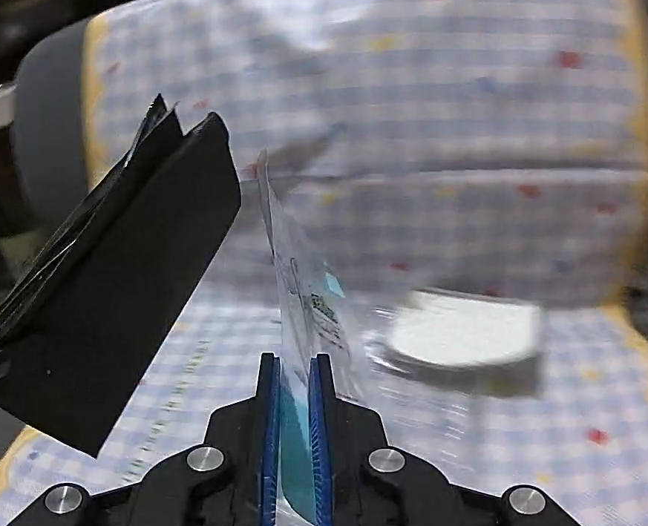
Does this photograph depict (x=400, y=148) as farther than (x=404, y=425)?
Yes

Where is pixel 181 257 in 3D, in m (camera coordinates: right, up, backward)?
(-0.065, 0.003, -0.203)

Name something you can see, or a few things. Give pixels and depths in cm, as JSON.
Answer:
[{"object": "white plate", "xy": [465, 337], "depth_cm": 35.9}]

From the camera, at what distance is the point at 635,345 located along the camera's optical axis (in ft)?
1.178

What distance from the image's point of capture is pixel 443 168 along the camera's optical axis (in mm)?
373

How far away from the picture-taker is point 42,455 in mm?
314

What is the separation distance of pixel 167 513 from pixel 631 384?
39.5cm

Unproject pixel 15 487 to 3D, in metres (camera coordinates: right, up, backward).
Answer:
(-0.249, -0.188, -0.280)

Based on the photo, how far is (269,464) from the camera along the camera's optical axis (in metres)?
0.082

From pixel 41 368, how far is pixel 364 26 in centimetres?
34.9

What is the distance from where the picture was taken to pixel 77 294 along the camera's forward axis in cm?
16.2

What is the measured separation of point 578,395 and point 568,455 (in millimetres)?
66

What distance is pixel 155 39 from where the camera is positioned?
41.9 cm

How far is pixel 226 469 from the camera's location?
0.076m

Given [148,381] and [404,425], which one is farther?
[148,381]

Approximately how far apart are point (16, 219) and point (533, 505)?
4.839ft

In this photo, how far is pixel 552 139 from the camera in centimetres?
34.8

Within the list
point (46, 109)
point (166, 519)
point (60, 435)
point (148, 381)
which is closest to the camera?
point (166, 519)
